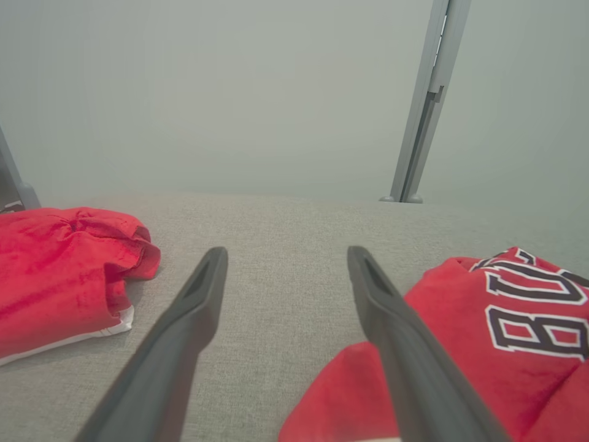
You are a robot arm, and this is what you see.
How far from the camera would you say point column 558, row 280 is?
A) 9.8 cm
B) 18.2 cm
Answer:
B)
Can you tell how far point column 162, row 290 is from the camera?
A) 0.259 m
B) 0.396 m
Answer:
A)
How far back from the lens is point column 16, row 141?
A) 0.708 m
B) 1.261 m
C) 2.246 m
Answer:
A)
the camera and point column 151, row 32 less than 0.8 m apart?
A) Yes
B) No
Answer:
A)
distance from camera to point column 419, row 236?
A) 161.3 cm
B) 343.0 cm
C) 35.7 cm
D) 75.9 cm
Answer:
C)
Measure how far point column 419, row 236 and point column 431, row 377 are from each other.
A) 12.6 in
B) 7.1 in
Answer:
A)
